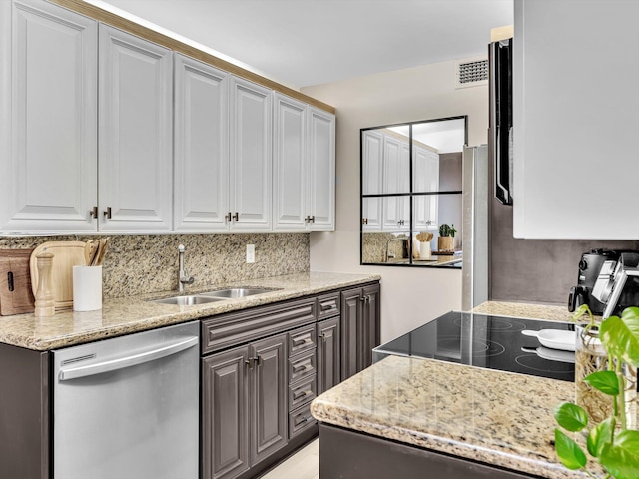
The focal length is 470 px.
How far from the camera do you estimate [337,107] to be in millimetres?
3961

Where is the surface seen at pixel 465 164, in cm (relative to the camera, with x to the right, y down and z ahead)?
(93, -48, 297)

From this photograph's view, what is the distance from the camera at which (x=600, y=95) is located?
1.49 ft

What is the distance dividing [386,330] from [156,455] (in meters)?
2.19

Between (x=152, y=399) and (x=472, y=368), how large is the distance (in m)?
1.34

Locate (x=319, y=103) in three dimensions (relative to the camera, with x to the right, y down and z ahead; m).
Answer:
(0.00, -1.07, 3.68)

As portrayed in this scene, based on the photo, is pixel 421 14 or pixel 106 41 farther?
pixel 421 14

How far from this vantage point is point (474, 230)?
2.91 m

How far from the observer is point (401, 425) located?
2.88 feet

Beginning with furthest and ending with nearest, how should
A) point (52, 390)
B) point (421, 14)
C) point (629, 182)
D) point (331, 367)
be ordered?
point (331, 367) → point (421, 14) → point (52, 390) → point (629, 182)

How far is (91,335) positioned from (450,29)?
8.36 feet

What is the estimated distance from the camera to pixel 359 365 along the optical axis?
11.4 feet

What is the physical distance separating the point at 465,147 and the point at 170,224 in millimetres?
1878

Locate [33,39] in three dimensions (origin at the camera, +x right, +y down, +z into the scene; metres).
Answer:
(-1.12, -0.78, 1.82)

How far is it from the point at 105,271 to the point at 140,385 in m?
0.80

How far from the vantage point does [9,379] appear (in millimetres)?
1669

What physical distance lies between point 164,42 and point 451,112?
2.08 metres

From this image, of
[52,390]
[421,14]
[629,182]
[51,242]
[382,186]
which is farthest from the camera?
[382,186]

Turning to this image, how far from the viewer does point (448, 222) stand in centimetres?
349

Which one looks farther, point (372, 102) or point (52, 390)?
point (372, 102)

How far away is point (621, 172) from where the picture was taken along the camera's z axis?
0.45m

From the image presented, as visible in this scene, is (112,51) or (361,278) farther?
(361,278)

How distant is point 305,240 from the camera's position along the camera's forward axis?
407cm
